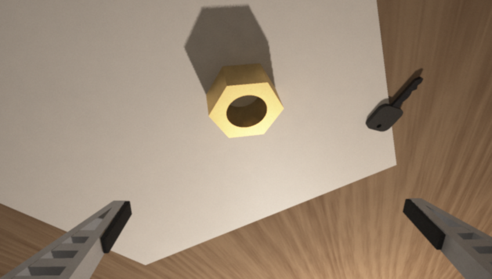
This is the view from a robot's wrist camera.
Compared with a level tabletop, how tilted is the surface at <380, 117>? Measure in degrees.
0

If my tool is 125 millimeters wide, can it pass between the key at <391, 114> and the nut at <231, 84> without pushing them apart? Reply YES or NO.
NO

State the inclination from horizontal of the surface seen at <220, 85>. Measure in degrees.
90

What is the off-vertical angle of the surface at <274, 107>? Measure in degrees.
90

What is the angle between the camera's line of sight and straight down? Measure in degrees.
46

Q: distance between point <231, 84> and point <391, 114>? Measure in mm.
133

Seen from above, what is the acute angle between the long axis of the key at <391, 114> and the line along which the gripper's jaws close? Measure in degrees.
67

